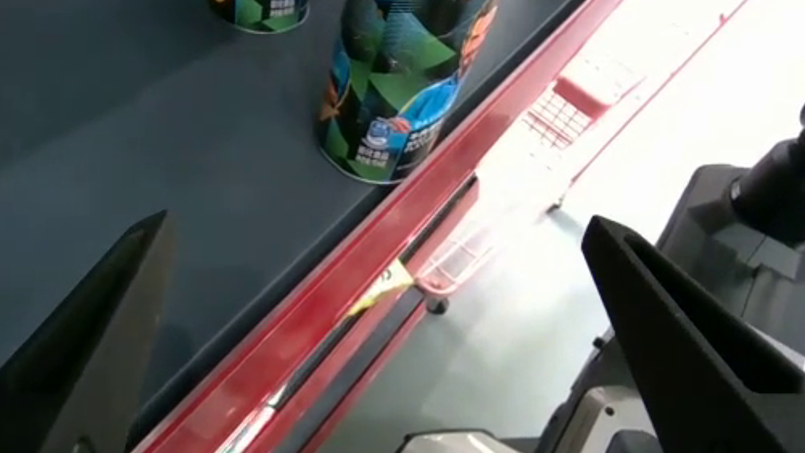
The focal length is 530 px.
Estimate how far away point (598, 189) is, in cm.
168.4
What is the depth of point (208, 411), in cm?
22.0
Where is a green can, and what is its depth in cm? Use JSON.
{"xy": [421, 5], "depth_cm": 20.1}
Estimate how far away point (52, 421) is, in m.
0.071
